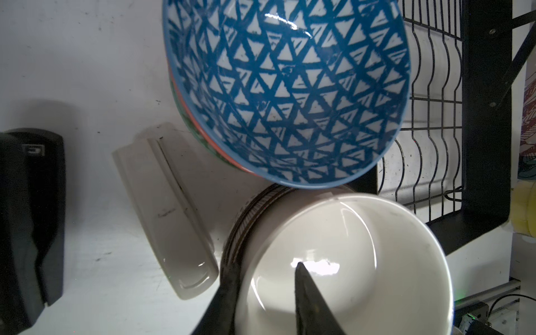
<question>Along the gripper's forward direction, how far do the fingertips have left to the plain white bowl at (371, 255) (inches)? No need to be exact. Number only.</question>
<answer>1</answer>
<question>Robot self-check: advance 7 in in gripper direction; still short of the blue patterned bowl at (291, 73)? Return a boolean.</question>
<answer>False</answer>
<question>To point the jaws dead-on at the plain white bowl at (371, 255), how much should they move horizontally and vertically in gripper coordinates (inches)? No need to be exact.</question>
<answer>right 3, then down 1</answer>
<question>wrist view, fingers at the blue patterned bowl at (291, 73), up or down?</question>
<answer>up</answer>
